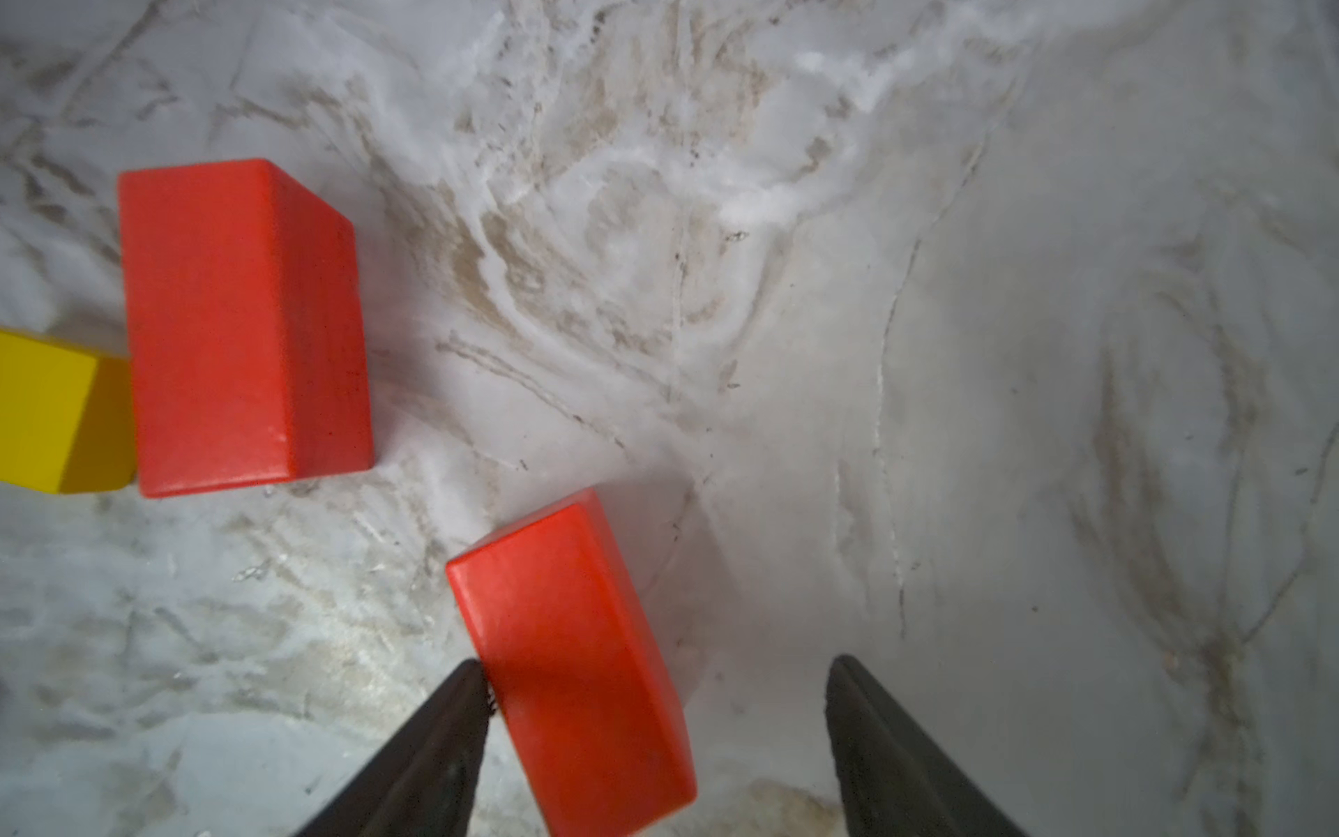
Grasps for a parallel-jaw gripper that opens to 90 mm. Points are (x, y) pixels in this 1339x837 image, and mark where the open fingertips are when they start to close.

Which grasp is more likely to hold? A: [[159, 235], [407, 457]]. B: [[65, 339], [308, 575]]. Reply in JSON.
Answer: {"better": "A", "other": "slips"}

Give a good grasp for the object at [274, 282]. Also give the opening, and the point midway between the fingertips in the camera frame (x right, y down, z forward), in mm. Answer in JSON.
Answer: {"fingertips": [[177, 499], [384, 193]], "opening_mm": 83, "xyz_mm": [-90, -16, 112]}

